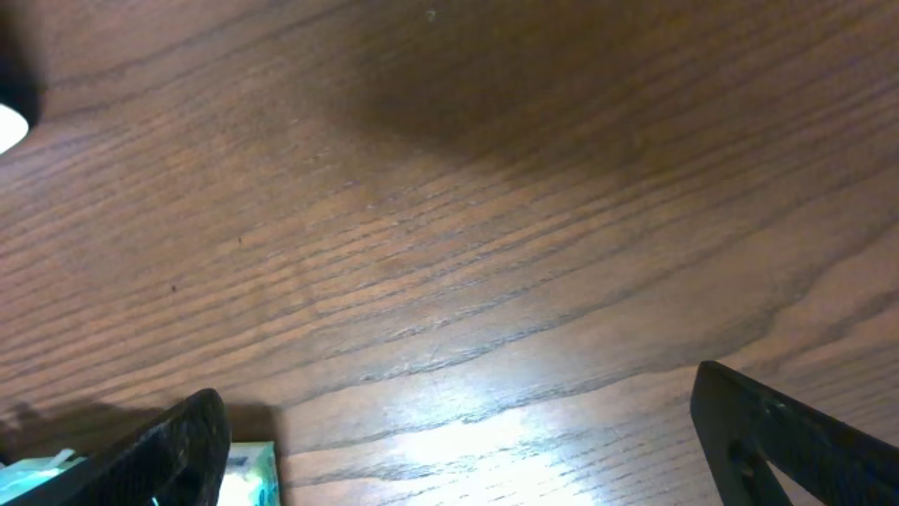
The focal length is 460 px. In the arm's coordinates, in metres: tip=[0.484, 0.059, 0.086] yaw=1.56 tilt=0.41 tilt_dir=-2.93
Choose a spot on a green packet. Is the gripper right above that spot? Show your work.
Green packet: at (250, 471)
Going straight down, the gripper lands at: (467, 329)
Error right in the image ≈ -0.083 m
Error up in the image ≈ -0.056 m
Image right, in the arm's axes = (cos(yaw), sin(yaw)) = (cos(1.56), sin(1.56)) = (0.011, 1.000)
Image up, in the arm's axes = (-sin(yaw), cos(yaw)) = (-1.000, 0.011)
Move = error right · image right + error up · image up = -0.083 · (0.011, 1.000) + (-0.056) · (-1.000, 0.011) = (0.055, -0.084) m
New position = tip + move = (0.484, 0.059) + (0.055, -0.084) = (0.539, -0.025) m
Distance to move = √(0.055² + (-0.084)²) = 0.100 m
Lined up (within 0.02 m)? 0.100 ≥ 0.02, so no
